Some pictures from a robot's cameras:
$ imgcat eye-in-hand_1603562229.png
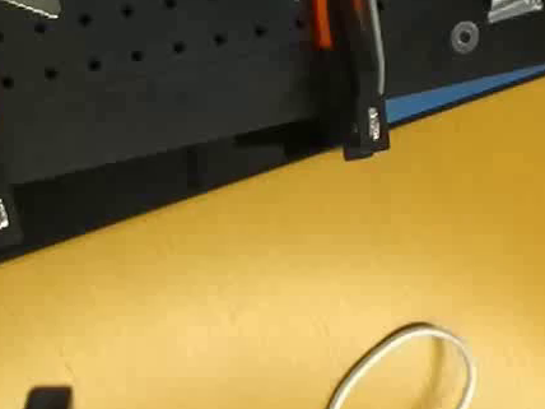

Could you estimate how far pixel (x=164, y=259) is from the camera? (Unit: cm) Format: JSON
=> {"value_cm": 56.5}
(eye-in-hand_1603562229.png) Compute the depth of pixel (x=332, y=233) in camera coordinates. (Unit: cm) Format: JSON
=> {"value_cm": 60.0}
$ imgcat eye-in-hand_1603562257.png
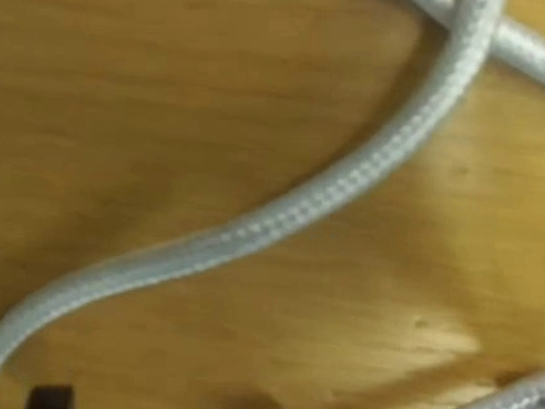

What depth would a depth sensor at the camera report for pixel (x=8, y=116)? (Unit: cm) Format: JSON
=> {"value_cm": 16.2}
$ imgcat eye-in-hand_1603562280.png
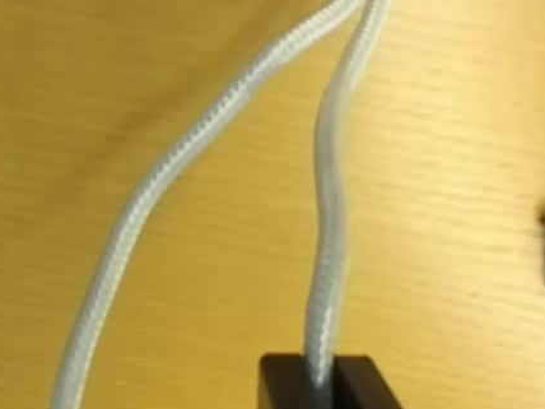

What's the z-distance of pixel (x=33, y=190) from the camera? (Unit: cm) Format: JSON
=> {"value_cm": 31.8}
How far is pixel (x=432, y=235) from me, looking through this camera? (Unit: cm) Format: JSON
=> {"value_cm": 33.0}
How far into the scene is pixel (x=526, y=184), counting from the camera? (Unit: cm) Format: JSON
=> {"value_cm": 32.4}
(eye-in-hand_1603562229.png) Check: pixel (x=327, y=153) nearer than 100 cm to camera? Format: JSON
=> {"value": true}
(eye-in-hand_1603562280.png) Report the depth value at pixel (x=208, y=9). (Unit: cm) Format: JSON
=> {"value_cm": 29.8}
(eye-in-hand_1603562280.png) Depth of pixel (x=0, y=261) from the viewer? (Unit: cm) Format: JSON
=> {"value_cm": 32.8}
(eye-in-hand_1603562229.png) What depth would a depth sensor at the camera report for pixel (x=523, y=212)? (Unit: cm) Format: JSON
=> {"value_cm": 64.4}
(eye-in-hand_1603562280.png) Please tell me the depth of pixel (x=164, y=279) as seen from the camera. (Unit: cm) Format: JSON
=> {"value_cm": 33.3}
